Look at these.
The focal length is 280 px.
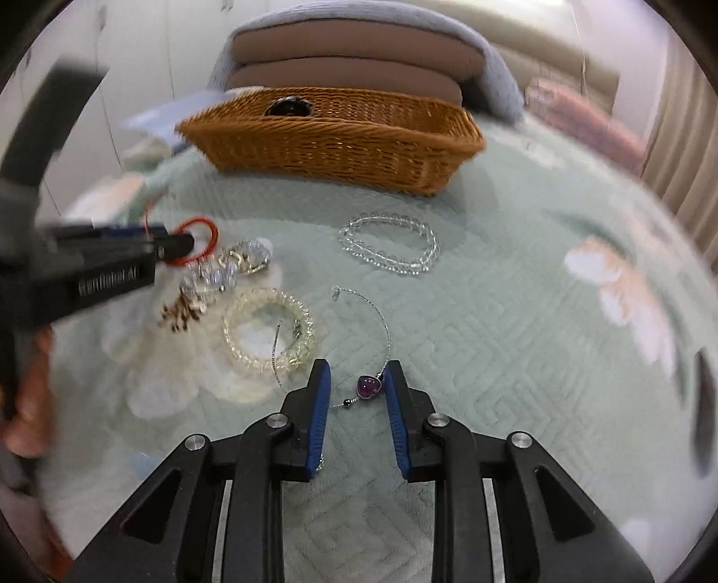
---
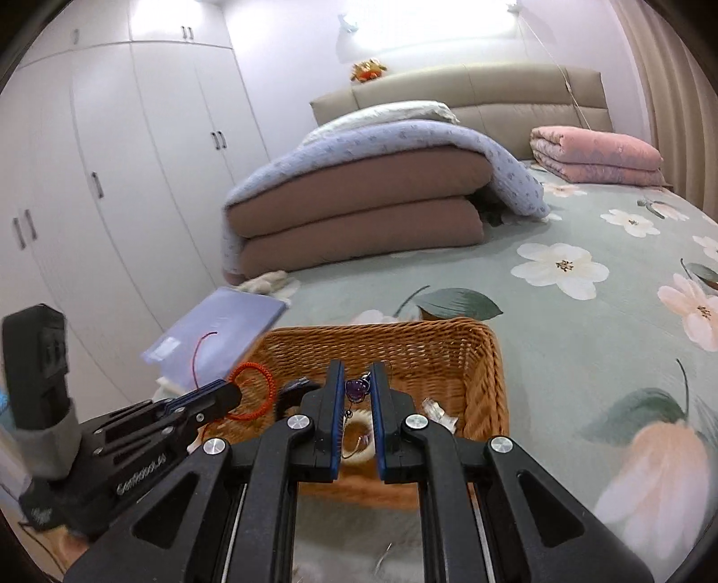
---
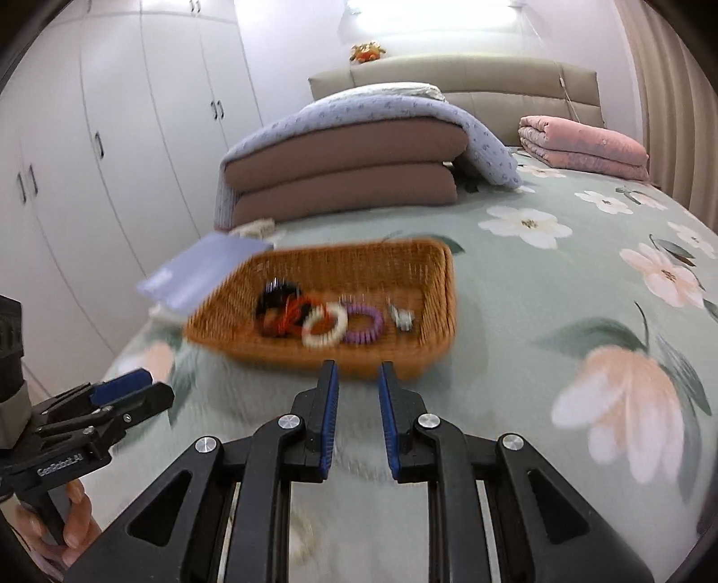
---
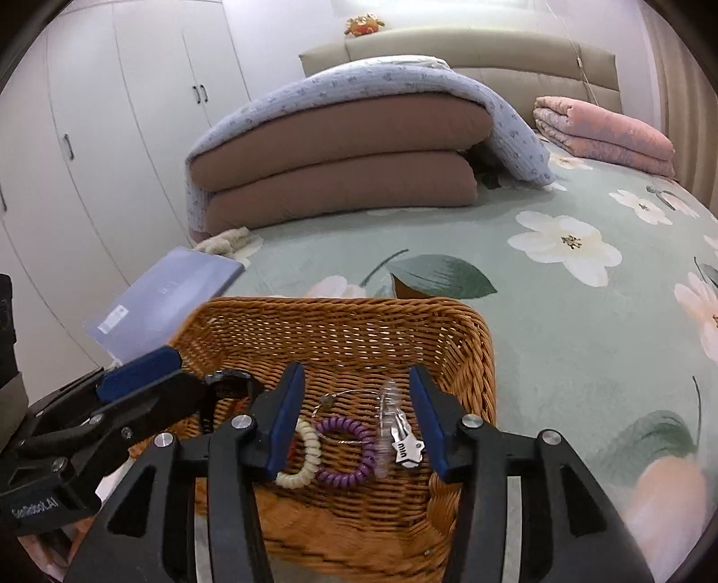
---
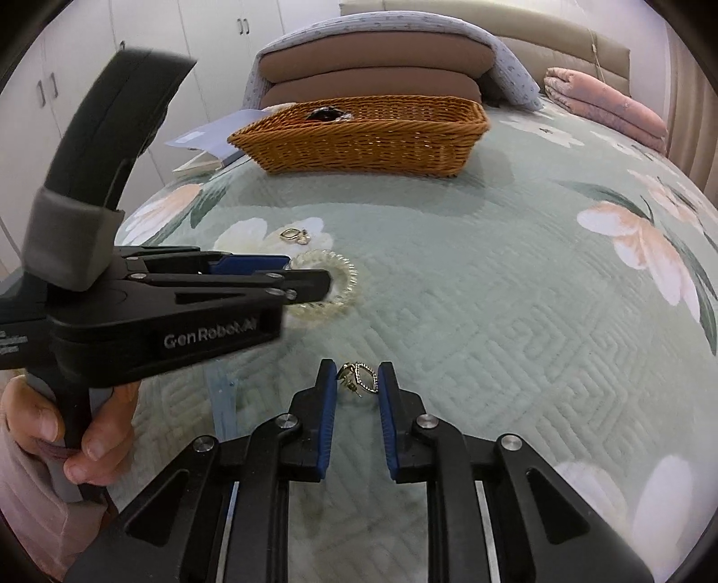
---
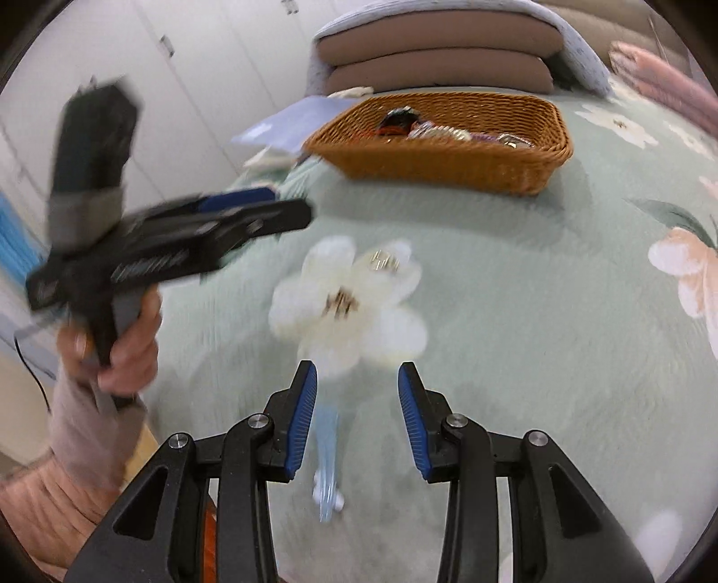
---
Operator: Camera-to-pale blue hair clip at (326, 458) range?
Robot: approximately 14.6 cm
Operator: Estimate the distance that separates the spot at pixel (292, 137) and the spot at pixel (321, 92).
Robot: approximately 41.2 cm
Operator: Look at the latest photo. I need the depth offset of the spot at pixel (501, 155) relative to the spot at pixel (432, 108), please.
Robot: approximately -13.2 cm
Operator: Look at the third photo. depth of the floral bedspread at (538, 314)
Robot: approximately 26.3 cm
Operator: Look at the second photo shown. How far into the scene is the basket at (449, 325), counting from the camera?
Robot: approximately 26.6 cm
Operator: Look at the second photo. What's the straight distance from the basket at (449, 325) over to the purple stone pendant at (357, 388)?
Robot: approximately 18.1 cm
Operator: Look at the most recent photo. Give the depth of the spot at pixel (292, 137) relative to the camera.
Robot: approximately 41.0 cm
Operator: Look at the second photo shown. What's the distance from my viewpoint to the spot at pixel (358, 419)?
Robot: approximately 23.4 cm
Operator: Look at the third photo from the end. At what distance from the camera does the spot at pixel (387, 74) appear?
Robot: approximately 34.3 cm
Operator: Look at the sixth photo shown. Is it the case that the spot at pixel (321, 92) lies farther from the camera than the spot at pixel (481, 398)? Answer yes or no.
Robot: yes
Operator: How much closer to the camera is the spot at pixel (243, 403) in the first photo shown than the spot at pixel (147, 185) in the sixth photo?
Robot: 66.3 cm
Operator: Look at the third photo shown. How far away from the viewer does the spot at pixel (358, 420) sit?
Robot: approximately 21.7 cm
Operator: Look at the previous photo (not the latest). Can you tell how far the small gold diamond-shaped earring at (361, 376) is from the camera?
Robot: approximately 12.5 cm
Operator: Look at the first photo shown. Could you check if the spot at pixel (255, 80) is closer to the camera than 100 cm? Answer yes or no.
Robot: yes
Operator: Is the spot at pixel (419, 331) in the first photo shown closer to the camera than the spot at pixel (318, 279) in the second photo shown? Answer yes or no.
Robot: yes
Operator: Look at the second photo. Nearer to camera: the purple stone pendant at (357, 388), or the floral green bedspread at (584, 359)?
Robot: the purple stone pendant
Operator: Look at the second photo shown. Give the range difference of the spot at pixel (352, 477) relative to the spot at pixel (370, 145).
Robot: approximately -31.6 cm
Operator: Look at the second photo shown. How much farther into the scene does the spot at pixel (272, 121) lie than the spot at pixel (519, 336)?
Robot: approximately 130.4 cm
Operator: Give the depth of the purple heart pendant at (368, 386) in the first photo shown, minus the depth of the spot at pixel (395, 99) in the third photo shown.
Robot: -37.5 cm
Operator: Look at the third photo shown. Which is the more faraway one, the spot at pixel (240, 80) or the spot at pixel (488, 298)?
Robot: the spot at pixel (240, 80)
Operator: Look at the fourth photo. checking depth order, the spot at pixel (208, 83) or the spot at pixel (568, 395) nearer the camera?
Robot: the spot at pixel (568, 395)
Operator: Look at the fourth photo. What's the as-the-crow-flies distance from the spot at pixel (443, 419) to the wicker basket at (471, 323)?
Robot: approximately 10.6 cm
